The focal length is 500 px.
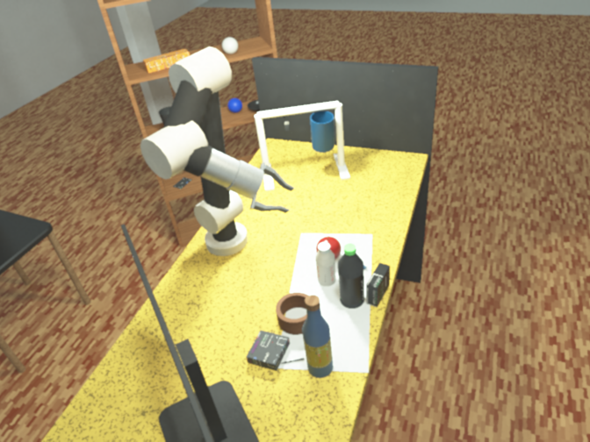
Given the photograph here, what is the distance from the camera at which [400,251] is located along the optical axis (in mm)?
1428

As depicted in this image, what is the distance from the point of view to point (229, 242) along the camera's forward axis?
1482 millimetres

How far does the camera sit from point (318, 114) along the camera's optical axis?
1647 mm

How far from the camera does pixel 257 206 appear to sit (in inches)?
45.09

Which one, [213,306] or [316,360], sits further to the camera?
[213,306]

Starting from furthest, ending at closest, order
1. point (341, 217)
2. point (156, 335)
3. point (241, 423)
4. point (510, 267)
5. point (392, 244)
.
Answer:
point (510, 267) → point (341, 217) → point (392, 244) → point (156, 335) → point (241, 423)

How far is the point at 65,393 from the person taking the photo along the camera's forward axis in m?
1.98

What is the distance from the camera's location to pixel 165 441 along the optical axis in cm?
105.4

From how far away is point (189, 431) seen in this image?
1.06m

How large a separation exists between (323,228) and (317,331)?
542mm

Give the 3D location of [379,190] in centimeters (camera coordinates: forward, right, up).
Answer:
(166.0, 28.3, 10.1)

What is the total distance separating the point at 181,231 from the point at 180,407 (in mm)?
1617

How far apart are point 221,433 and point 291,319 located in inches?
11.98

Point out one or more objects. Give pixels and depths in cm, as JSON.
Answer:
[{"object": "bottle", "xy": [351, 278], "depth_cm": 121.1}, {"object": "mug", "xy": [322, 131], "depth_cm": 160.9}]

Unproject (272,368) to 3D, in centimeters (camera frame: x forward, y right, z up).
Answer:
(116.2, -5.1, -34.1)

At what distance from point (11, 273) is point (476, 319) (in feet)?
7.29

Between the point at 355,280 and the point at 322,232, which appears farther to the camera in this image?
the point at 322,232

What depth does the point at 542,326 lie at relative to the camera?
1.97 metres
